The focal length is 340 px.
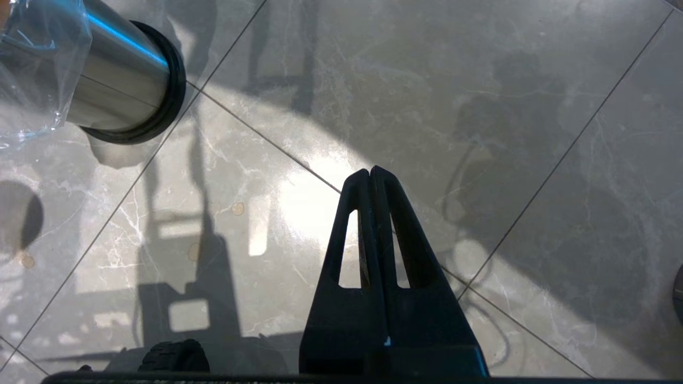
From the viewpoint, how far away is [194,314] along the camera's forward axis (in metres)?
0.624

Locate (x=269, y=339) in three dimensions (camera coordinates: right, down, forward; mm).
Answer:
(-136, 260, 616)

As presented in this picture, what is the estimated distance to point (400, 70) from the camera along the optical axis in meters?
0.606

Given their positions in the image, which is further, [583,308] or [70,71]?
[583,308]

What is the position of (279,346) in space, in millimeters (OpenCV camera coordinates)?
(-116, 271, 614)

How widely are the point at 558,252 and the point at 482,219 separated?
5.65 inches

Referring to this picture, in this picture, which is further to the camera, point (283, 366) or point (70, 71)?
point (283, 366)

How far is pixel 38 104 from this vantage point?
39.9 cm

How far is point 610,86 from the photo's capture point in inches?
23.04

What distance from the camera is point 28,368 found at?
638 mm

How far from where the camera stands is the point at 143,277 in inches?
24.76

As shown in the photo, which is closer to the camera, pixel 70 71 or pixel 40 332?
pixel 70 71

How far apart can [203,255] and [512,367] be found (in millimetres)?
584

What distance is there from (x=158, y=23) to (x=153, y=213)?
1.163 ft

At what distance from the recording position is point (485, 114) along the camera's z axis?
0.596 m

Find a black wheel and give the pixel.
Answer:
[170, 357]

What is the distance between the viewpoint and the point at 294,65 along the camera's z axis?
0.617 m

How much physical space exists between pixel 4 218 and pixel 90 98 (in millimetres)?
383

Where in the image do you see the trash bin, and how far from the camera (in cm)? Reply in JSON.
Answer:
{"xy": [118, 80], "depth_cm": 49.9}
